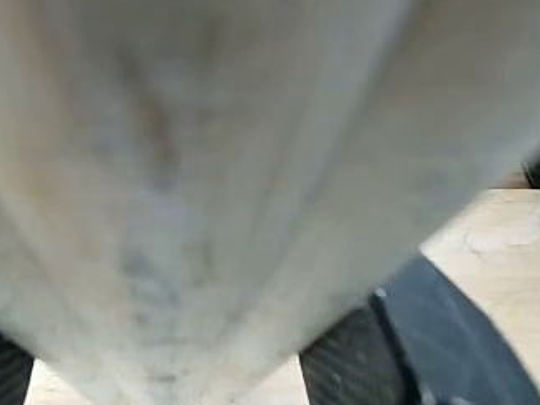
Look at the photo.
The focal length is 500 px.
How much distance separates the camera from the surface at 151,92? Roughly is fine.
The depth is 36 millimetres.
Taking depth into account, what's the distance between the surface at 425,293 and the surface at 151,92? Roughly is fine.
They're about 47 millimetres apart.
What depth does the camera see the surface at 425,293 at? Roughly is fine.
Roughly 69 millimetres from the viewpoint.
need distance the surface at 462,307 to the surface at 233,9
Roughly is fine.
roughly 51 millimetres
